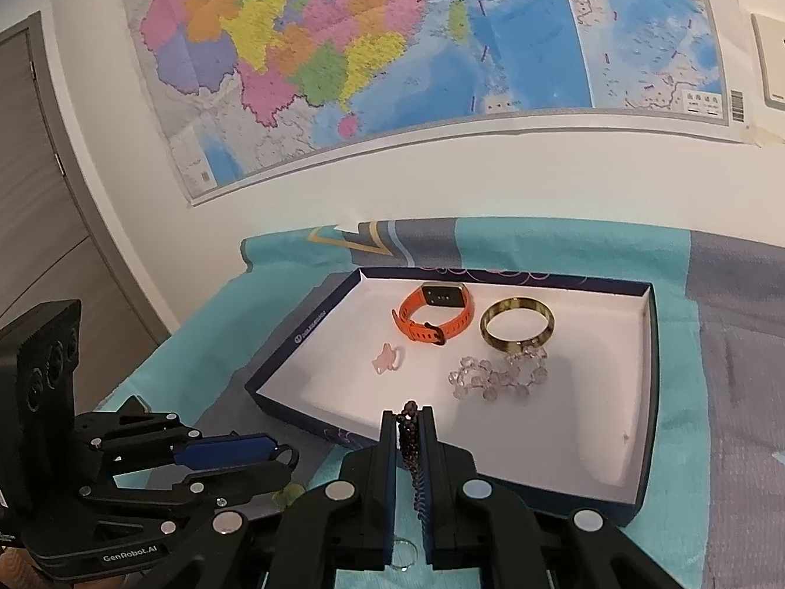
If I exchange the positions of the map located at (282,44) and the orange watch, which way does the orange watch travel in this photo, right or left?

Left.

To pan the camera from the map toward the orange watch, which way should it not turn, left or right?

Left.

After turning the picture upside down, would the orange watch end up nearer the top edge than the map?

Yes.

